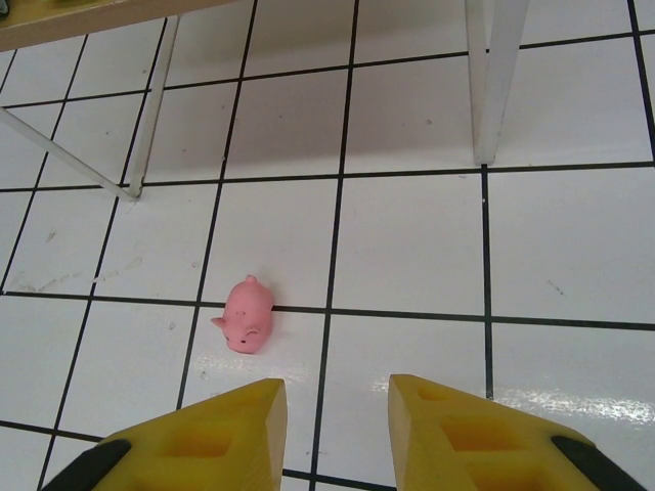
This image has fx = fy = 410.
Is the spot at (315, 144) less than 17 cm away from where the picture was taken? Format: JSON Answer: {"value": false}
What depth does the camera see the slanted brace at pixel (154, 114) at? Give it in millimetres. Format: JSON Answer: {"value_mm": 369}
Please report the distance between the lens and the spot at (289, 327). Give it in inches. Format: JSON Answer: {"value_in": 10.8}
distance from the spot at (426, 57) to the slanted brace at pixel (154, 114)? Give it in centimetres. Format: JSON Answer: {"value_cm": 24.4}
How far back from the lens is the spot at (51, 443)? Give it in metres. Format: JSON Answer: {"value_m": 0.293}
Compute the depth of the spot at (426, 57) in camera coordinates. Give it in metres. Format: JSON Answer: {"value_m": 0.313}
